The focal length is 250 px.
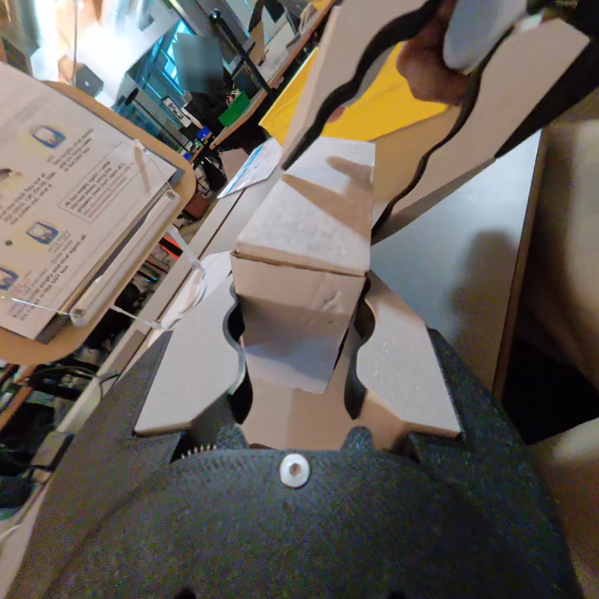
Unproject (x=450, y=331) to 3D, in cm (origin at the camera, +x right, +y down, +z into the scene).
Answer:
(9.9, 2.1, 16.5)

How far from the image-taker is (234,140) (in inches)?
94.94

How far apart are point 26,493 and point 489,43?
83.0 centimetres

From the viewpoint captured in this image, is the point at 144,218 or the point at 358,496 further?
the point at 144,218

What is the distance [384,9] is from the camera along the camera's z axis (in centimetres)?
9.7

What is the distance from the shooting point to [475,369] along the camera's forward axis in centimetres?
14.6

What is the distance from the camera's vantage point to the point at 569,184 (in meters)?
0.223

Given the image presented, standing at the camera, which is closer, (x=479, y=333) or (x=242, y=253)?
(x=242, y=253)

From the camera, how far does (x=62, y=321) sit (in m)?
0.289

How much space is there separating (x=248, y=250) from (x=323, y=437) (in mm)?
150

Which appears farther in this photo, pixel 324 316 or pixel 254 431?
pixel 254 431

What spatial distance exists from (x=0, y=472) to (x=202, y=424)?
6.959ft

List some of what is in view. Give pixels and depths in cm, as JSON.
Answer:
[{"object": "yellow plastic bin", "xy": [372, 110], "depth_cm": 32.6}, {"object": "printed sheet", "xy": [48, 201], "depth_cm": 30.6}, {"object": "grey table", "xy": [454, 259], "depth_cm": 19.0}, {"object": "box", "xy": [304, 246], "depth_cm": 9.6}]

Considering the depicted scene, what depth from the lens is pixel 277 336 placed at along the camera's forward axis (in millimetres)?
126

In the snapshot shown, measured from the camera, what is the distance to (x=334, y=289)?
10.0cm

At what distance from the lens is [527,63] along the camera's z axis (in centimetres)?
9.4

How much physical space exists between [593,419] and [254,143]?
2.998 meters

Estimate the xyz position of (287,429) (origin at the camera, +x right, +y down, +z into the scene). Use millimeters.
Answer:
(-9, 104, 202)
